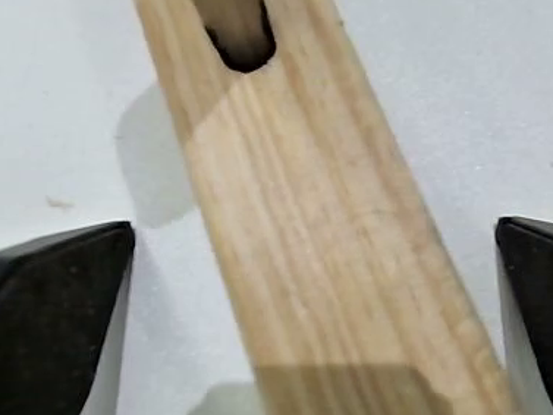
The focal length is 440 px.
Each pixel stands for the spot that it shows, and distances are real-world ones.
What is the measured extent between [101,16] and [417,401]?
121mm

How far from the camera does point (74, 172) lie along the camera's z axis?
0.12 metres

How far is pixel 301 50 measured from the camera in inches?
3.42

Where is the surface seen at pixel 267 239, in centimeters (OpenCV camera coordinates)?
(-0.1, 0.6, 8.0)

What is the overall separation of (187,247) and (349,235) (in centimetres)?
4.3

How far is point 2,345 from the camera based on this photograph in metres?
0.07

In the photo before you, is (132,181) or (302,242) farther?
(132,181)

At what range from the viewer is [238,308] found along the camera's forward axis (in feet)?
0.26

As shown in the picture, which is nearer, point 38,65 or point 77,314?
point 77,314

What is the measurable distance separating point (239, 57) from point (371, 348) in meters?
0.06

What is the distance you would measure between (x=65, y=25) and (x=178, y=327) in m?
0.09

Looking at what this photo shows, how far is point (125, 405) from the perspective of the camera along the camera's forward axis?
97mm

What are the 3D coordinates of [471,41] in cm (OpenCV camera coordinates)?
(5.0, -4.3, 10.9)

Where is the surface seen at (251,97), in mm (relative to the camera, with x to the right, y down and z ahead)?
(-4, -21, 87)

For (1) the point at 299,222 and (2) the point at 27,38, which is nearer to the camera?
(1) the point at 299,222

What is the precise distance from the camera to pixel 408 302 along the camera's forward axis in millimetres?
71

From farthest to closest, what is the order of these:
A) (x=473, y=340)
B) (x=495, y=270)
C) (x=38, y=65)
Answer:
(x=38, y=65), (x=495, y=270), (x=473, y=340)

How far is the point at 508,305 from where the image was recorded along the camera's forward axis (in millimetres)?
89

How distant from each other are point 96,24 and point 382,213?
96 millimetres

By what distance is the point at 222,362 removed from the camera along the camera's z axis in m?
0.10

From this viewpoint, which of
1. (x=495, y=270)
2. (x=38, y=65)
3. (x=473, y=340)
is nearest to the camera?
(x=473, y=340)

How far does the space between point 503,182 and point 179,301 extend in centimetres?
7.9

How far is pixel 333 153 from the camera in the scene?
3.18 inches
